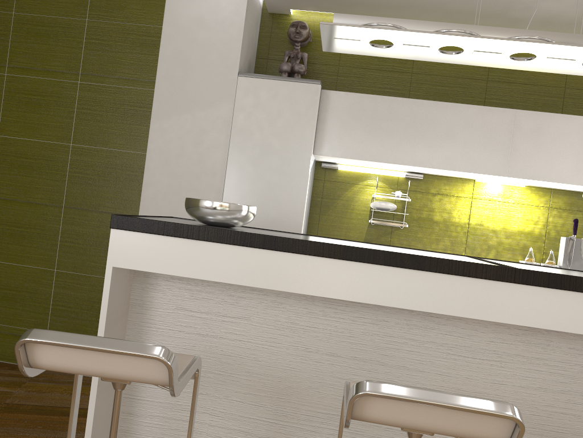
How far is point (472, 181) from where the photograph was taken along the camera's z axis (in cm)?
353

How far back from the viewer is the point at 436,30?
2.07 m

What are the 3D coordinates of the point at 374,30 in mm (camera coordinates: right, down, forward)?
(329, -748, 2006)

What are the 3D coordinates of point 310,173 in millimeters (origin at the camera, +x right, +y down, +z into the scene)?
(118, -289, 3221)

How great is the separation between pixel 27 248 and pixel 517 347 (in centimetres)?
300

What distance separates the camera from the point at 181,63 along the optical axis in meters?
3.27

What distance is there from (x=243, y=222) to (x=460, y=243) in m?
1.98

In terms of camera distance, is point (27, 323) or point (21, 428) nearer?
point (21, 428)

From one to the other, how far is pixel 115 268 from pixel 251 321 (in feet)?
1.88

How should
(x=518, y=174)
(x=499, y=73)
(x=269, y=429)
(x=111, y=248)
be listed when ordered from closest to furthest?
(x=111, y=248) → (x=269, y=429) → (x=518, y=174) → (x=499, y=73)

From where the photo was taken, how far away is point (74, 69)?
132 inches

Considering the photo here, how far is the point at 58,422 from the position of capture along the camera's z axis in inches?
103

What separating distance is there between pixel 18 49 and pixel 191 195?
60.7 inches

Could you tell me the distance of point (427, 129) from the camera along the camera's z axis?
324 centimetres

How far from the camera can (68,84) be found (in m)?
3.35

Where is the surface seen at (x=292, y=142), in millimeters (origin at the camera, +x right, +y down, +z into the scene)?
(5, -481, 3196)

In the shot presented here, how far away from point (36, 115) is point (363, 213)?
7.62 ft

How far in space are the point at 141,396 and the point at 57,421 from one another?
2.79ft

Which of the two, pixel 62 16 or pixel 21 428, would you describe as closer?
pixel 21 428

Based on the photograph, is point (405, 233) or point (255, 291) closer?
point (255, 291)

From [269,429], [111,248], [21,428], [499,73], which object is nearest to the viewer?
[111,248]

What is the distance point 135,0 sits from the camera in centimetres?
330

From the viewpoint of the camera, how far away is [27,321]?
336 centimetres
